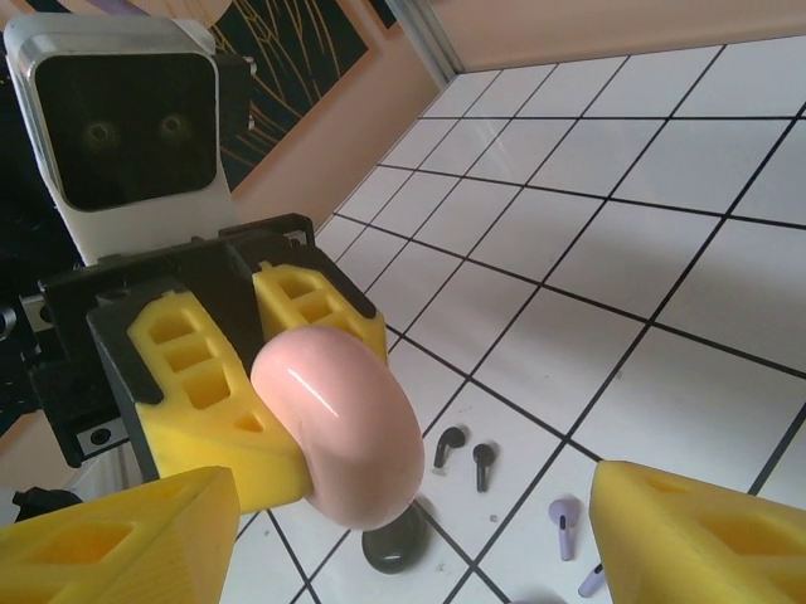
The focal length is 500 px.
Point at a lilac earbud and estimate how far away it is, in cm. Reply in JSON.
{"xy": [563, 510], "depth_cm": 29.7}
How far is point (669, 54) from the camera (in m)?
0.50
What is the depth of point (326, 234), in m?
0.71
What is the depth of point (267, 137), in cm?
72.2
